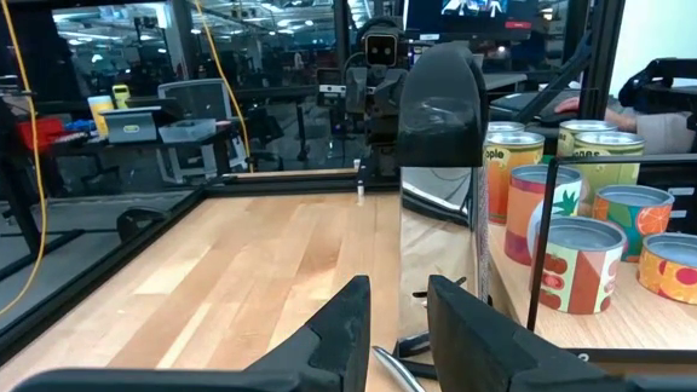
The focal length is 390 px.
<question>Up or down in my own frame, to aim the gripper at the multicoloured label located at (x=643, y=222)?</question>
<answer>down</answer>
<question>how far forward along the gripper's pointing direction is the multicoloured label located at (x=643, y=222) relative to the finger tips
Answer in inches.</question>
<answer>roughly 10 inches</answer>
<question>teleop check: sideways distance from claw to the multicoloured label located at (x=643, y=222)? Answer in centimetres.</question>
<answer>25 centimetres to the right</answer>
